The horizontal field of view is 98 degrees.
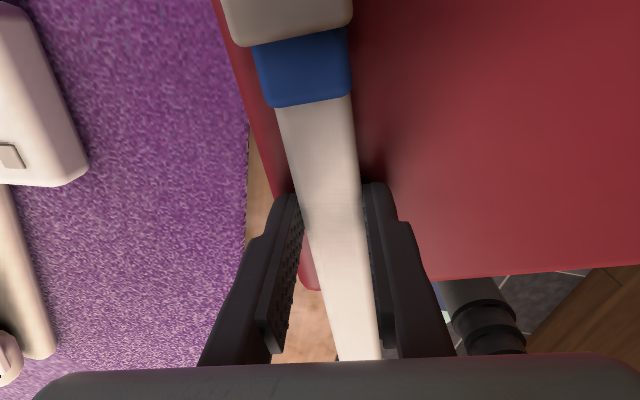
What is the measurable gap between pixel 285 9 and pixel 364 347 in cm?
15.8

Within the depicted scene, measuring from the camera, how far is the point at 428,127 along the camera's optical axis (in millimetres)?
101

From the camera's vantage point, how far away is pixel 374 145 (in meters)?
0.106

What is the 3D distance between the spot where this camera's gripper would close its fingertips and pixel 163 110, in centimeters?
18.0

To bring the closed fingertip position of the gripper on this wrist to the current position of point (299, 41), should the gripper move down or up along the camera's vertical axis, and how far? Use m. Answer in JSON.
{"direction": "up", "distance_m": 0.036}

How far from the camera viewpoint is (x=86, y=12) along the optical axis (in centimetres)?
20.0

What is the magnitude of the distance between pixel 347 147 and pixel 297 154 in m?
0.018

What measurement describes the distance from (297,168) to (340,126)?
0.022 metres

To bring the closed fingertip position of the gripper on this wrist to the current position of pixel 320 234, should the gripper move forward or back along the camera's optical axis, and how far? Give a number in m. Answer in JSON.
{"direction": "back", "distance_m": 0.018}

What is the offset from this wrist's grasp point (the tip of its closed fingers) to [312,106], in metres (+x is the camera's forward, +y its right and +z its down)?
(-0.045, -0.009, -0.023)

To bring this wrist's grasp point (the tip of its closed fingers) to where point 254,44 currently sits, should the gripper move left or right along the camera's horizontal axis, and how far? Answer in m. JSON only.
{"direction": "left", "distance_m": 0.024}

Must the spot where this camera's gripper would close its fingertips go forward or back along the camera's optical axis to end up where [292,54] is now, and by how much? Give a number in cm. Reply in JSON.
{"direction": "back", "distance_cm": 5.6}

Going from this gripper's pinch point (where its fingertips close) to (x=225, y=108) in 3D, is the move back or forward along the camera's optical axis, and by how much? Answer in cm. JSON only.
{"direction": "forward", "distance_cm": 9.4}

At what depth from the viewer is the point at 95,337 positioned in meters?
0.414

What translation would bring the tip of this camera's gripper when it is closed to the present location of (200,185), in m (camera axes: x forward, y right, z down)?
(0.133, -0.120, -0.006)

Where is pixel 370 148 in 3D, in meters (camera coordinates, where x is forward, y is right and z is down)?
(0.106, 0.019, -0.019)

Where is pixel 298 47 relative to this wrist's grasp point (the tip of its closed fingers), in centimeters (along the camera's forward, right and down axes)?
(-5.7, -1.2, -3.5)

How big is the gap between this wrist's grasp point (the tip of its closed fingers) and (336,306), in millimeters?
60

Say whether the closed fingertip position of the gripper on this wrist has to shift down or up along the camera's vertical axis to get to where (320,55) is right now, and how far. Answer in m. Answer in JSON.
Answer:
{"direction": "up", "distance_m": 0.033}

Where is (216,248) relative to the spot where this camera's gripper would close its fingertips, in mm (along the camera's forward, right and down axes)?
(174, -120, 60)
